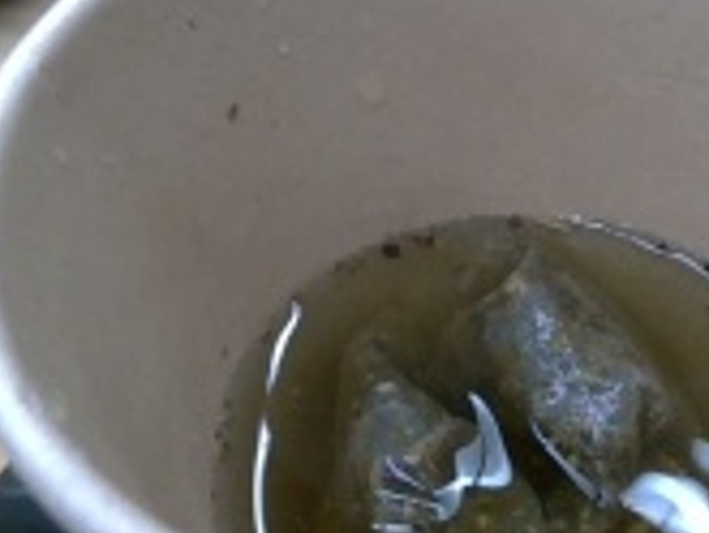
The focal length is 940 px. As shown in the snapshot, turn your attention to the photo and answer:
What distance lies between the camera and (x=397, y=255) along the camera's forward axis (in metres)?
0.125

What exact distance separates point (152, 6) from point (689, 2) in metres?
0.053

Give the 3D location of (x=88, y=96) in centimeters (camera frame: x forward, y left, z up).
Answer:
(8.1, 2.2, 1.4)

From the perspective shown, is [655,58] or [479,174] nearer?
[655,58]

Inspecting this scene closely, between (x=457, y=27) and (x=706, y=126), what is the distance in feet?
0.098

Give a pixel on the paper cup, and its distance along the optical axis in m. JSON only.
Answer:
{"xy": [565, 221], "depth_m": 0.126}

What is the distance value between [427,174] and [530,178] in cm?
1.4

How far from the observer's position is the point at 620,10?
0.323 feet

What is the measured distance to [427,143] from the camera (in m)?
0.117

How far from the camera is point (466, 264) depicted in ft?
0.401

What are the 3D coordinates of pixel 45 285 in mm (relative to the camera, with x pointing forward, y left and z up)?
(72, 23, -2)

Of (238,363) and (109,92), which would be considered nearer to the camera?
(109,92)

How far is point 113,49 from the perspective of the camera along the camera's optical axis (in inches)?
3.26

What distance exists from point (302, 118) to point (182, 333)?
0.027 metres

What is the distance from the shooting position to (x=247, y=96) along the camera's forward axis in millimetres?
97

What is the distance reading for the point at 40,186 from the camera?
74mm

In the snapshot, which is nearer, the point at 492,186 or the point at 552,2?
the point at 552,2

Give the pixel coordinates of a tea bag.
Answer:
[522,414]

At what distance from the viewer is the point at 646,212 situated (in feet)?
0.389
